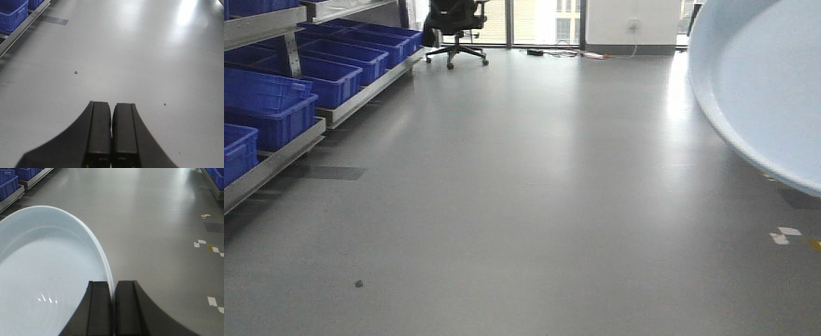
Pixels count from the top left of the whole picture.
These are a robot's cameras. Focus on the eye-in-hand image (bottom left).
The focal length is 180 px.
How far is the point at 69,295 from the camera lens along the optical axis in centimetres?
15.4

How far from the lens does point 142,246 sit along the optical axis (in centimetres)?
163.2

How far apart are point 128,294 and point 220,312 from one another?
1.36m

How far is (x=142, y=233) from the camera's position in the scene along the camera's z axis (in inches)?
70.07

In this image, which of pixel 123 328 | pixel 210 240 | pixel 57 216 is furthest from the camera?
pixel 210 240

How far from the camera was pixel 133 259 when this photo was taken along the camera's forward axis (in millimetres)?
1524

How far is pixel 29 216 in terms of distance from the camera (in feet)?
0.54

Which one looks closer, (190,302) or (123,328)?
(123,328)

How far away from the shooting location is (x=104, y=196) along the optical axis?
92.32 inches

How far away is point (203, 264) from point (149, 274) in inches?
19.07

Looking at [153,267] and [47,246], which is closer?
[47,246]

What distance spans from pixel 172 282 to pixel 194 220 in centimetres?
100.9

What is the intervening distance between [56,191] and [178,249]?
1.90 meters

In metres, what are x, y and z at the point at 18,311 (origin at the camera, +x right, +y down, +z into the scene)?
(-0.083, 0.053, 0.159)

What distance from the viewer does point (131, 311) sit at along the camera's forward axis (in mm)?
87

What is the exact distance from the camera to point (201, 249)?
164.0cm

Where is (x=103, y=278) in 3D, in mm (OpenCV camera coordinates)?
(-7, 20, 134)
